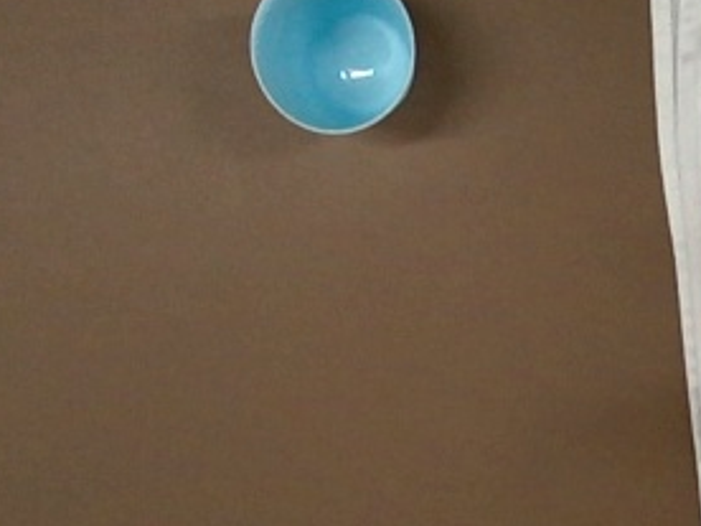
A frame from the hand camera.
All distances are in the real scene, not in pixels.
The estimated distance from the spot at pixel (x=582, y=196) to the spot at pixel (x=659, y=133) is 5.3 cm.
The spot at pixel (x=582, y=196) sits 53.7 cm from the camera.
The estimated depth of the spot at pixel (x=62, y=87) from the camera is 58.5 cm.
The actual distance between the spot at pixel (x=377, y=321) and the spot at pixel (x=453, y=481) is close to 10.4 cm.
The distance between the lens and the spot at pixel (x=547, y=125) is 53.8 cm.
Relative to the camera, the spot at pixel (x=377, y=321) sits at a depth of 56.5 cm.
From the lens, the spot at pixel (x=453, y=481) is about 56.5 cm away.
